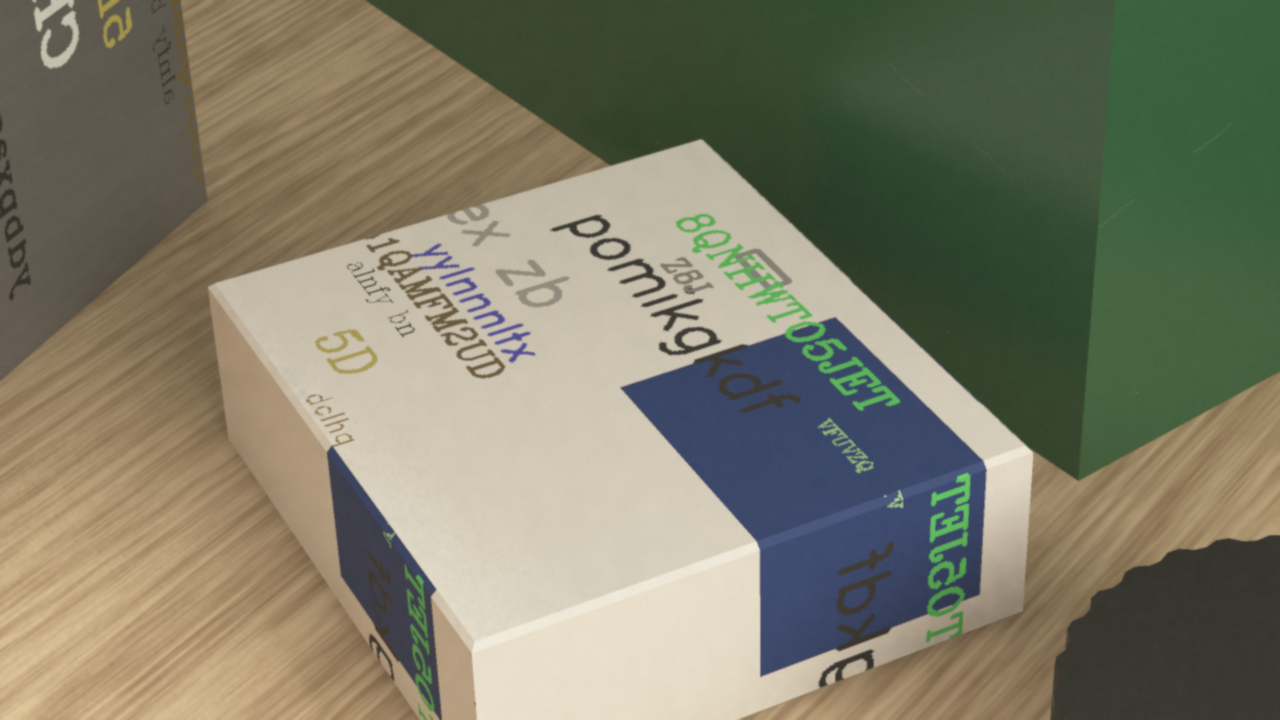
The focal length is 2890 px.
Tell me how far into the scene the box at (619, 453) sits, measured from the camera. Give it in mm. Roughly is fine.
Answer:
356 mm.
If I drew a straight line from pixel (1252, 30) to the box at (619, 453), how long would it be? Give it in mm. Roughly is fine.
Answer:
98 mm.
i need the depth for pixel (1252, 30)
Give it in mm. Roughly is fine.
Answer:
370 mm.
How far is pixel (559, 646) from where the picture was taken? Give it in mm. Roughly is fine.
Answer:
334 mm.
Judging from the image, how far is pixel (437, 711) from pixel (266, 689)? Give it in mm. Roughly is fine.
Answer:
27 mm.
Roughly how much farther back than pixel (437, 711) is pixel (293, 32)? Give it in mm. Roughly is fine.
Answer:
153 mm.
the depth at pixel (266, 689)? Give it in mm. Roughly is fine.
Answer:
363 mm.
